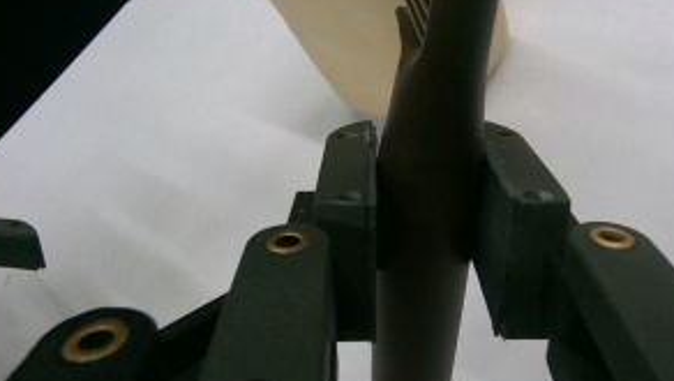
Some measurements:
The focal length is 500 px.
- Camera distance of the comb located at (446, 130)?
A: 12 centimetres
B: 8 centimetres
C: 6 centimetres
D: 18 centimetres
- B
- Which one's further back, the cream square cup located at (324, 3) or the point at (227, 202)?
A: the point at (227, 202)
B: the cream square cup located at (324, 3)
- A
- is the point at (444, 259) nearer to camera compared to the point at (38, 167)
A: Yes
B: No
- A
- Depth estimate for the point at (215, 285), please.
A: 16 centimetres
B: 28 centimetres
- B
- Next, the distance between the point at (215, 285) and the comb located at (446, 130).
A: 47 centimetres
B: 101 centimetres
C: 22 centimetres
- C
